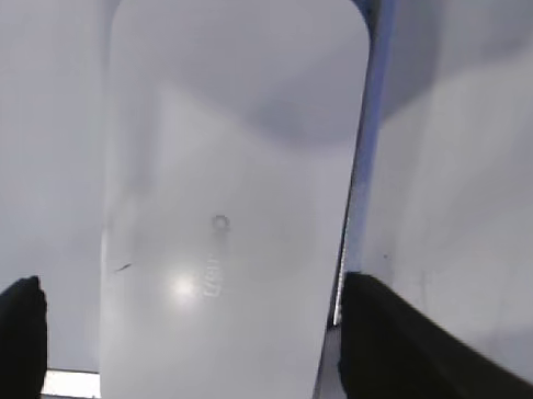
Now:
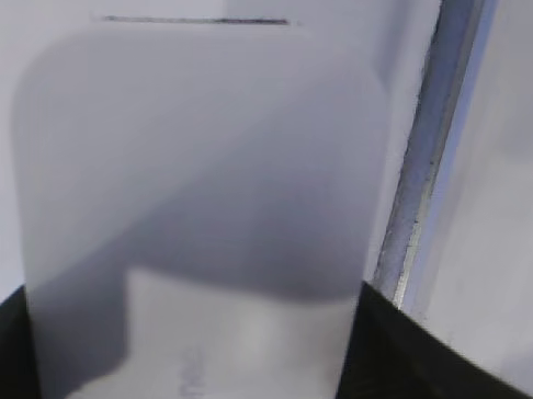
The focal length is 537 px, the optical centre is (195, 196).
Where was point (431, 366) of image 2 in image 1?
on the gripper
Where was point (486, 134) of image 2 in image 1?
out of view
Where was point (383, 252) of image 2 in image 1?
hidden
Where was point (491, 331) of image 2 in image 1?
[478, 270]
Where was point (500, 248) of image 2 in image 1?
[478, 148]
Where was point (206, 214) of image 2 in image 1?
out of view
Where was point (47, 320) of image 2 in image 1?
moved
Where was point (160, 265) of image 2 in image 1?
out of view
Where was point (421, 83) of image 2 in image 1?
out of view
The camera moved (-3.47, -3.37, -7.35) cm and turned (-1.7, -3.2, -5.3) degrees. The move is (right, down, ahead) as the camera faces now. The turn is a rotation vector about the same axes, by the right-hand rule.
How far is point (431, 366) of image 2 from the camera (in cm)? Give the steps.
In image 1: it moves with the camera, so can't triangulate
Depth ≈ 8.1 cm
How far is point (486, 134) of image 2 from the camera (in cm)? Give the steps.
In image 1: out of view, so can't triangulate
Depth ≈ 22.2 cm
